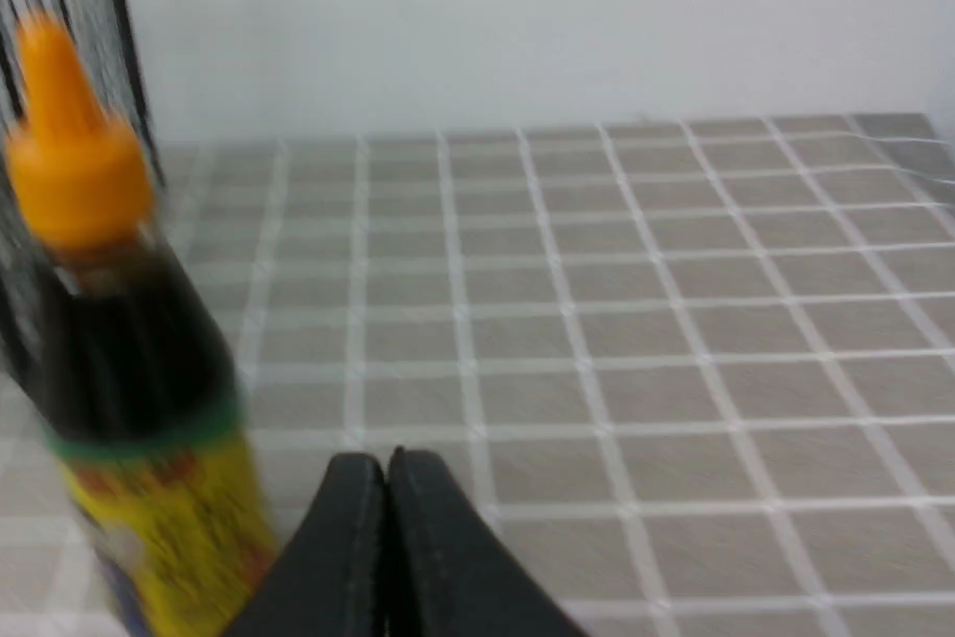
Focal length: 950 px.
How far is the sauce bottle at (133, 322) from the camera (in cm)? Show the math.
Actual size ≈ 4.4 cm
Edges: (39, 355), (200, 300)
Apparent size = √((200 - 39)² + (355 - 300)²) = 170 px
Depth = focal length · actual size / apparent size = 950 · 4.4 / 170 = 24.6 cm
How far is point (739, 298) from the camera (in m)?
0.44
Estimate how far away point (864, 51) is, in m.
0.56
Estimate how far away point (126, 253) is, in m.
0.23
